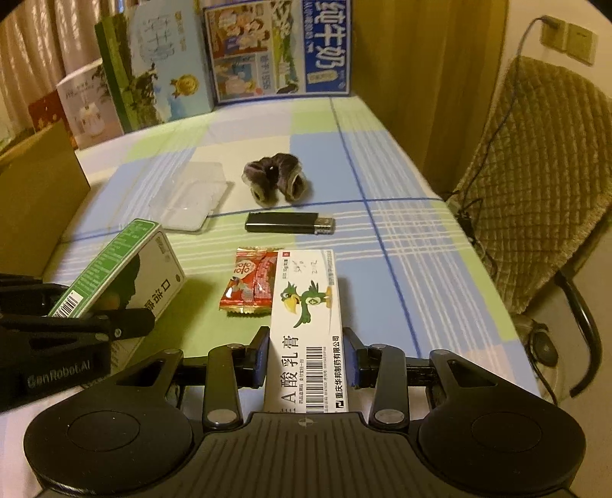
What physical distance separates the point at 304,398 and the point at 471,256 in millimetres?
210

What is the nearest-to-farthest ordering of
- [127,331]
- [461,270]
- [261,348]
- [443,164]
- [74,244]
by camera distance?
[261,348]
[127,331]
[461,270]
[74,244]
[443,164]

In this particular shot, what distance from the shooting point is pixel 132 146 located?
43.4 centimetres

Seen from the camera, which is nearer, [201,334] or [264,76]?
[201,334]

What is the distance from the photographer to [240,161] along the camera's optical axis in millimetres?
355

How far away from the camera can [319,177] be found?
1.057ft

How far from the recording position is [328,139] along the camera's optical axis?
0.39m

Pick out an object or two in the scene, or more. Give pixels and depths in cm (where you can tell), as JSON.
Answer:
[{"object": "clear tray", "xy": [187, 199]}, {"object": "candy packet", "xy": [248, 285], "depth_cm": 20.9}, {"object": "white box", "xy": [306, 326], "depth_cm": 13.8}]

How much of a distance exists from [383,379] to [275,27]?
22.93 inches

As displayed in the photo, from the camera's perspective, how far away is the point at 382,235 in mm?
259

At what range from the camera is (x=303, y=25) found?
0.40 metres

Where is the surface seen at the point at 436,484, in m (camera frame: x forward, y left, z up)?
(0.035, -0.023, -0.039)

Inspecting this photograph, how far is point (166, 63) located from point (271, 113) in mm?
238

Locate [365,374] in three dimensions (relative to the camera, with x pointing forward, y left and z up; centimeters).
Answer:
(9.7, -2.2, -3.9)

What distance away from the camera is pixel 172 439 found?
4.6cm

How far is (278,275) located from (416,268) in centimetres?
13.1

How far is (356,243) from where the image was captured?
0.25 m

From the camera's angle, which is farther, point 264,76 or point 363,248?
point 264,76
